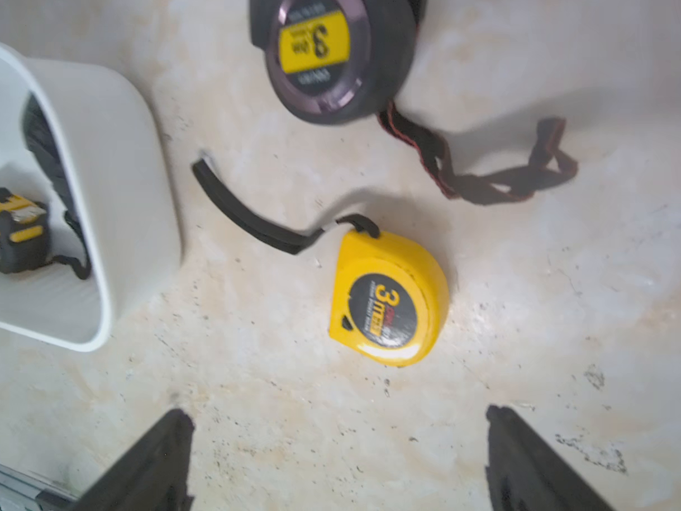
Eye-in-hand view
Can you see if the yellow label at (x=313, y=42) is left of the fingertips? Yes.
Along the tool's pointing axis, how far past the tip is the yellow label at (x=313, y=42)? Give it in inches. 3.5 inches.
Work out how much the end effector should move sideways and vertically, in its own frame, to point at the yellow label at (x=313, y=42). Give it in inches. 0.5 inches left / 2.9 inches up.
